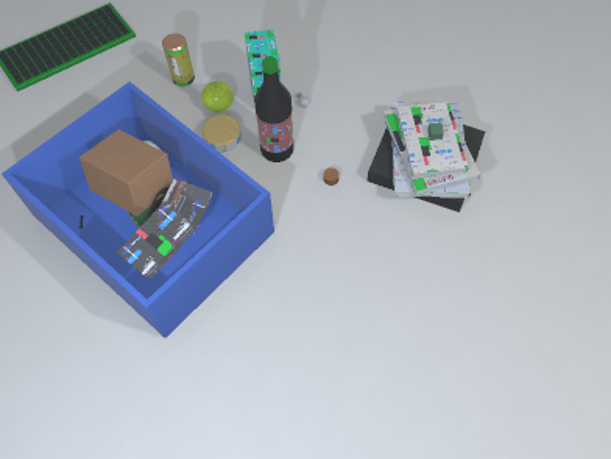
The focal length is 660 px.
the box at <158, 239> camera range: 121 centimetres.
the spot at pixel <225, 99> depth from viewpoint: 153 centimetres.
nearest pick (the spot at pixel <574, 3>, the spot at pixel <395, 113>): The spot at pixel <395, 113>.
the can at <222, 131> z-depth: 151 centimetres.
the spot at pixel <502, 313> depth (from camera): 135 centimetres.
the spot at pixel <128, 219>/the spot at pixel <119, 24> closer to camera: The spot at pixel <128, 219>.
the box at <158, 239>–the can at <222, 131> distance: 39 centimetres.
